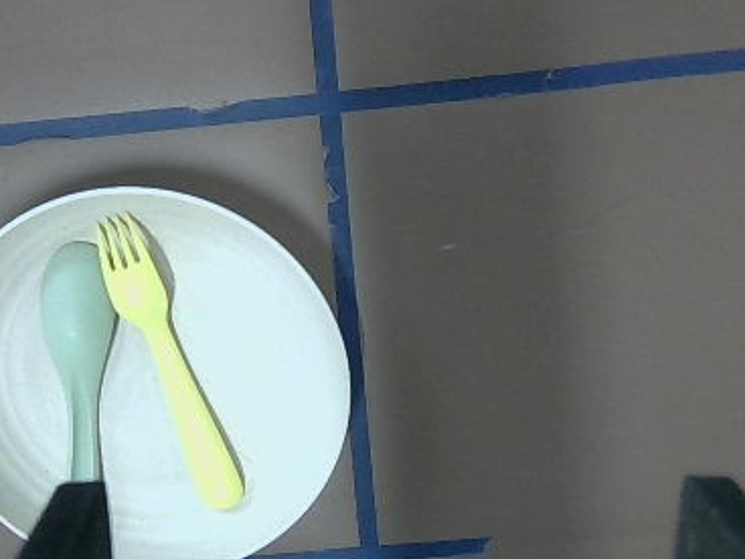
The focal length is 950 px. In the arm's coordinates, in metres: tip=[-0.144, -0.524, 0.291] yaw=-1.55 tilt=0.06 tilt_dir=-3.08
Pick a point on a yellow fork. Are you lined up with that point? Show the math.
Yellow fork: at (169, 377)
Spot straight below the gripper: (360, 187)
Gap right in the picture ~ -0.094 m
Gap up in the picture ~ -0.090 m
Picture right, in the arm's axes = (cos(yaw), sin(yaw)) = (cos(-1.55), sin(-1.55)) = (0.021, -1.000)
Picture up, in the arm's axes = (-sin(yaw), cos(yaw)) = (1.000, 0.021)
Move = gap right * picture right + gap up * picture up = -0.094 * (0.021, -1.000) + (-0.090) * (1.000, 0.021) = (-0.092, 0.092) m
Goal = tip + move = (-0.144, -0.524) + (-0.092, 0.092) = (-0.236, -0.432) m
Distance to move = sqrt((-0.092)**2 + 0.092**2) = 0.130 m
Lined up (within 0.02 m)? 0.130 >= 0.02, so no
